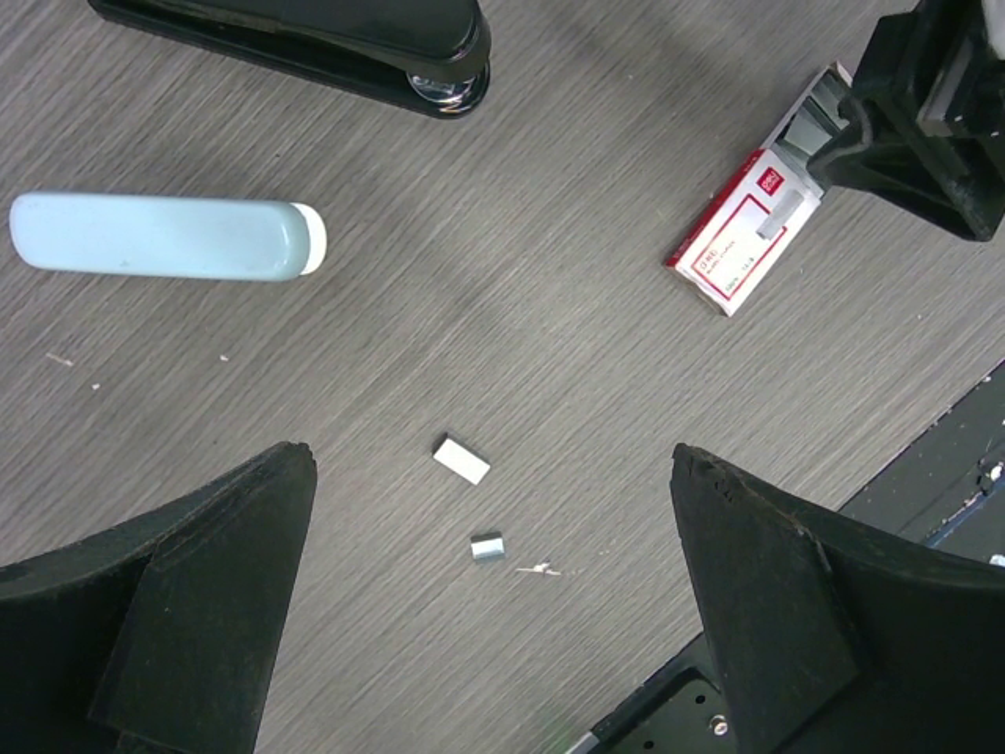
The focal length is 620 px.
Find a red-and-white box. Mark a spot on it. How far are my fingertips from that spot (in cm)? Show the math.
Where the fingertips would meet: pixel (490, 456), depth: about 14.9 cm
Red-and-white box: pixel (770, 200), depth: about 28.2 cm
Forward = object depth - fingertip depth = 28.2 - 14.9 = 13.3 cm
Right of the fingertips: about 12.6 cm
Down from the fingertips: about -10.1 cm
Distance = sqrt(forward^2 + right^2 + down^2) = sqrt(13.3^2 + 12.6^2 + (-10.1)^2) = 20.9 cm
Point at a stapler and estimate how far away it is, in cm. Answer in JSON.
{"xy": [405, 54], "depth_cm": 19.7}
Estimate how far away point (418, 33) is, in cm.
19.4
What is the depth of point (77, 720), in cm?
6.8
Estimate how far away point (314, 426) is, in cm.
28.6
